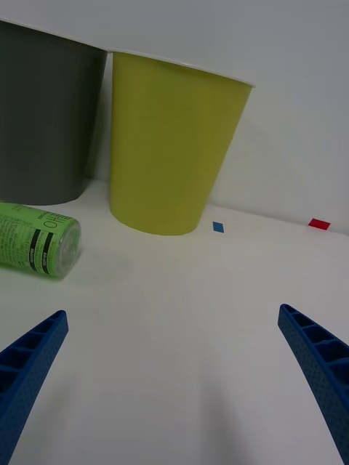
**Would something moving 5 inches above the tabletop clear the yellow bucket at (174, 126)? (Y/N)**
N

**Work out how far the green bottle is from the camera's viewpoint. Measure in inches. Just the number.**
10.7

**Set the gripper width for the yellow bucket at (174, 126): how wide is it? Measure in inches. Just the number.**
6.5

